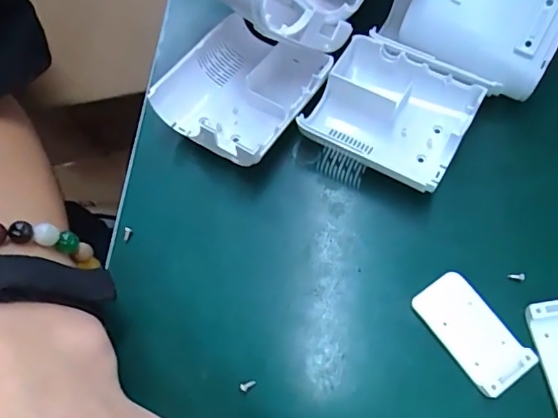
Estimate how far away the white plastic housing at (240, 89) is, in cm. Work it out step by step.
Edge pixels: (305, 48), (216, 154)
Real span ≈ 7.6 cm
Apparent span = √((305 - 216)² + (154 - 48)²) = 138 px
Focal length ≈ 480 px
Depth = focal length · real span / apparent span = 480 · 7.6 / 138 = 26.4 cm
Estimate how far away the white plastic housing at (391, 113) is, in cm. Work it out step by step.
Edge pixels: (328, 76), (461, 141)
Real span ≈ 8.0 cm
Apparent span = √((461 - 328)² + (141 - 76)²) = 148 px
Depth = focal length · real span / apparent span = 480 · 8.0 / 148 = 25.9 cm
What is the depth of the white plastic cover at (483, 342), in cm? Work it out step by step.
Edge pixels: (430, 284), (515, 382)
Real span ≈ 6.0 cm
Apparent span = √((515 - 430)² + (382 - 284)²) = 130 px
Depth = focal length · real span / apparent span = 480 · 6.0 / 130 = 22.2 cm
